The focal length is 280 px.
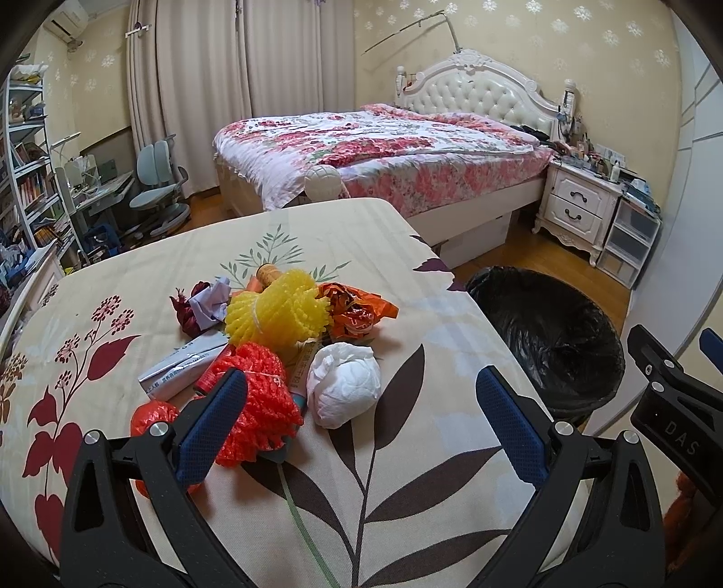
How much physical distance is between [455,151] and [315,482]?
1.089 metres

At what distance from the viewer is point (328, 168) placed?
0.605 m

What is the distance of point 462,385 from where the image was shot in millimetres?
192

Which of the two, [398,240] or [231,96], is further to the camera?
[231,96]

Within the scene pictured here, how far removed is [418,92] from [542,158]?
65.22 inches

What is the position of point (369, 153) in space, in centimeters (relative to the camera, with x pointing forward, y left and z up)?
(74.4, -2.1, 40.5)

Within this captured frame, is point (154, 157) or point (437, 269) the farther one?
point (154, 157)

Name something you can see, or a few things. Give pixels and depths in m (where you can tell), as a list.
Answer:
- orange wrapper (356, 311): 0.196 m
- white crumpled tissue ball (343, 385): 0.155 m
- red foam net (262, 408)
- small carton (181, 366): 0.175 m
- yellow foam net (275, 311)
- floral quilt (385, 149): 0.806 m

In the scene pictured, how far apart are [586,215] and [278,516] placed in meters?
1.965

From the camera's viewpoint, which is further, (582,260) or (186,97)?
(186,97)

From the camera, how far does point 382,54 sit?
7.846 ft

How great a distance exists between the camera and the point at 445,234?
1093 millimetres

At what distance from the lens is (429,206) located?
3.084 feet

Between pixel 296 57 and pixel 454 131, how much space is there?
2.188 metres

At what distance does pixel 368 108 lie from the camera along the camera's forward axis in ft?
7.209

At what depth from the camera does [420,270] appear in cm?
30.1

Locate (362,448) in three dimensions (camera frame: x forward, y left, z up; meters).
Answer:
(0.156, 0.000, -0.098)

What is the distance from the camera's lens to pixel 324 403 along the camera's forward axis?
0.153m
